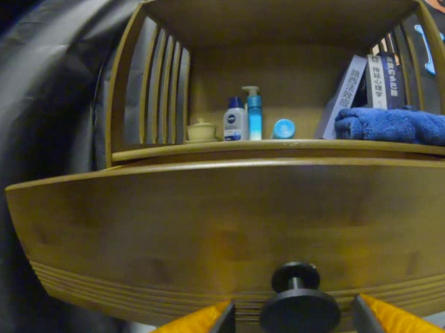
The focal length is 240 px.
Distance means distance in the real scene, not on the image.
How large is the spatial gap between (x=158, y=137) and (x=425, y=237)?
1.727ft

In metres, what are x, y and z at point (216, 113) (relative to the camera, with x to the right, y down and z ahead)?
(-0.024, -0.171, 0.670)

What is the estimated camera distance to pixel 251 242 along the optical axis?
4.74 inches

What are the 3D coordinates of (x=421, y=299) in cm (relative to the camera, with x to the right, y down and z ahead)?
(13.0, 10.1, 9.6)

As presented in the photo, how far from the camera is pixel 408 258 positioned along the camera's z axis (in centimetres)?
10.0

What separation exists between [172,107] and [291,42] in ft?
1.291

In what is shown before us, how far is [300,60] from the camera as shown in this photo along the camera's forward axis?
61.4 centimetres

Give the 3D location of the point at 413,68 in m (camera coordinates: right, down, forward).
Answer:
(0.347, -0.258, 0.336)

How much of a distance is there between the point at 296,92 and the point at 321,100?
73 millimetres

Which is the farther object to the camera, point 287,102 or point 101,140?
point 101,140

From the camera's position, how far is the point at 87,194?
144mm

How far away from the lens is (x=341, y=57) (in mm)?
587

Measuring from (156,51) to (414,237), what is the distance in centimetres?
60.8

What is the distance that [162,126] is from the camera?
543mm

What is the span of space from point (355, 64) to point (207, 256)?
1.730 ft

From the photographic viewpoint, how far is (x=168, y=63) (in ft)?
1.751

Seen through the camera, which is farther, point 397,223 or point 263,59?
point 263,59

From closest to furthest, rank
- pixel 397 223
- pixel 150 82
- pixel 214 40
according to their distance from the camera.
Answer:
pixel 397 223
pixel 150 82
pixel 214 40

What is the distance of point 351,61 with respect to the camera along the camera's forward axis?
0.436 meters

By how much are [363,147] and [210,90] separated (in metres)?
0.509

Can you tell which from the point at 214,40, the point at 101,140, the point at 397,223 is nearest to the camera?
the point at 397,223

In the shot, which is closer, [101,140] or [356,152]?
[356,152]

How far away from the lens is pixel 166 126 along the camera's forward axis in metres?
0.551
